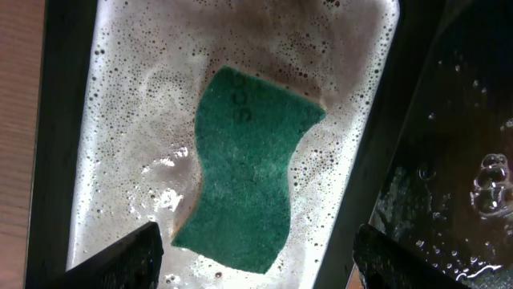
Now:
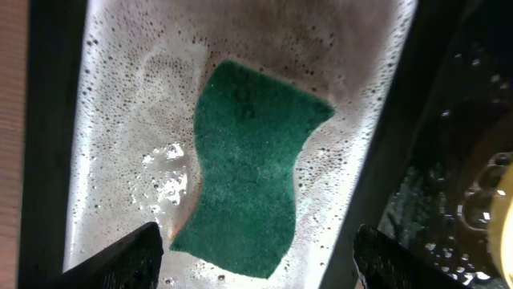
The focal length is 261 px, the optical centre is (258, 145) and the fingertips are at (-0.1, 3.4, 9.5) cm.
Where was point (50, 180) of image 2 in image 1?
[57, 181]
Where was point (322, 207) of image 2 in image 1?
[315, 206]
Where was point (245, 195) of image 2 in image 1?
[242, 193]
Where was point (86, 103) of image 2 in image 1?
[93, 108]
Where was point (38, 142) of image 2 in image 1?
[47, 144]
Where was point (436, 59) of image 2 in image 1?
[419, 66]
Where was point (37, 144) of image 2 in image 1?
[46, 147]
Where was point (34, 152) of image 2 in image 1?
[44, 153]
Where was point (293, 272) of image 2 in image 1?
[287, 272]
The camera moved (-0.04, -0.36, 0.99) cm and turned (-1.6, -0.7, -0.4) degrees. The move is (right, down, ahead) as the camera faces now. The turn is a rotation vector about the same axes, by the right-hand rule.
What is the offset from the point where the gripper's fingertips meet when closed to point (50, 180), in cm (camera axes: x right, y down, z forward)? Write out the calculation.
In image 1: (57, 181)
Lens distortion: small
Without the rotation = (57, 181) rotated by (1.6, 0.7, 0.4) degrees = (62, 172)
Parallax in x = 62 − 50 = 12 px
Pixels from centre = 62 − 258 = -196 px
Depth = (focal length × move right − pixels from centre × move ahead) ÷ parallax = (261 × (-0.04) − (-196) × 0.99) ÷ 12 = (-10.44 − (-194.04)) ÷ 12 = 183.6 ÷ 12 = 15.3 cm
Right of the camera = (x − centre x) × depth ÷ focal length = (50 − 258) × 15.3 ÷ 261 = -12.2 cm
Down from the camera = (y − centre y) × depth ÷ focal length = (180 − 145) × 15.3 ÷ 261 = 2.1 cm
Offset = (right, down, depth) − fingertips = (-12.2, 2.1, 15.3) − (-0.1, 3.4, 9.5) = (-12.1, -1.3, 5.8) cm
Between the fingers? no
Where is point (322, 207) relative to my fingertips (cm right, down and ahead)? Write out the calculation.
In image 1: (315, 206)
Lens distortion: small
Without the rotation = (315, 206) rotated by (1.6, 0.7, 0.4) degrees = (318, 199)
Parallax in y = 199 − 207 = -8 px, too small to triangulate
Estimated depth ≈ 17.7 cm
Right of the camera = (x − centre x) × depth ÷ focal length = (322 − 258) × 17.7 ÷ 261 = 4.3 cm
Down from the camera = (y − centre y) × depth ÷ focal length = (207 − 145) × 17.7 ÷ 261 = 4.2 cm
Offset = (right, down, depth) − fingertips = (4.3, 4.2, 17.7) − (-0.1, 3.4, 9.5) = (4.4, 0.8, 8.2) cm
Between the fingers? no
